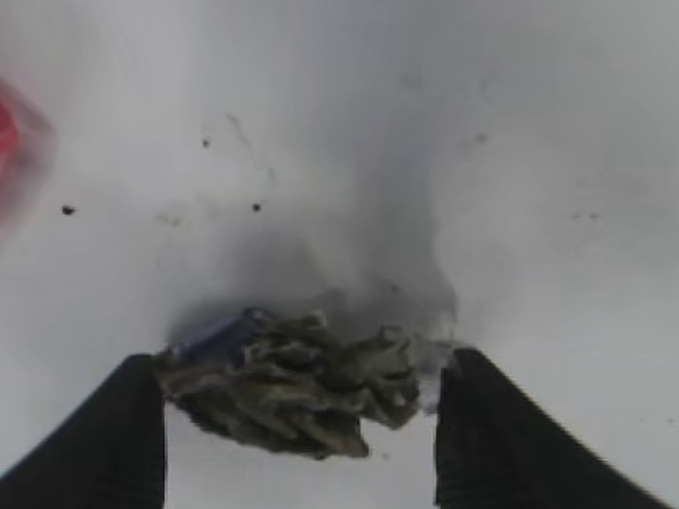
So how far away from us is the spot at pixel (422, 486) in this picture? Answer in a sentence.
The distance between the lens and the spot at pixel (422, 486) is 154 mm.
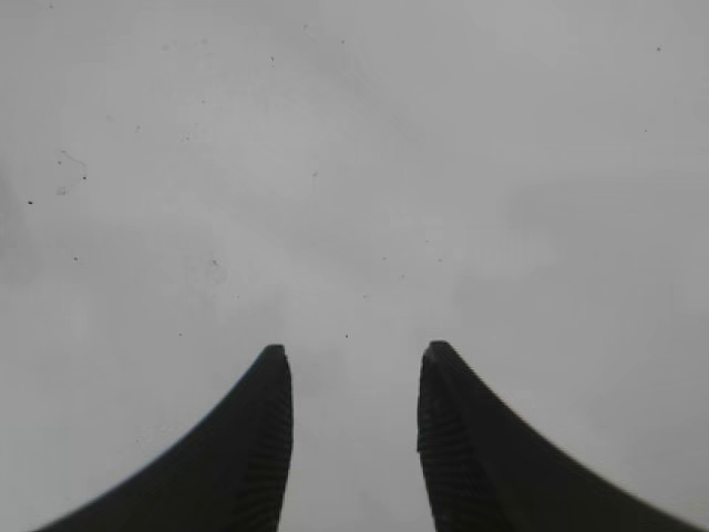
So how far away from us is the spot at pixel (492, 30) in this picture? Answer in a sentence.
The distance between the lens and the spot at pixel (492, 30) is 258 mm.
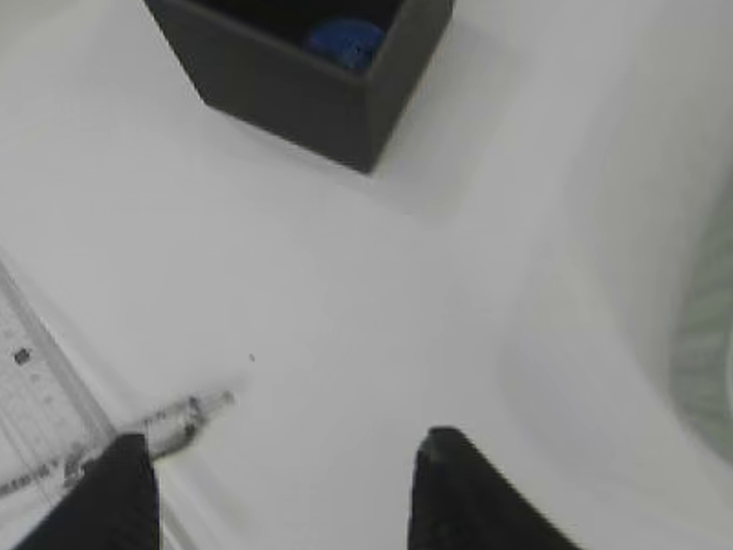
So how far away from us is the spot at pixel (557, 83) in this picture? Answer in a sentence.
The distance between the lens and the spot at pixel (557, 83) is 340 mm.
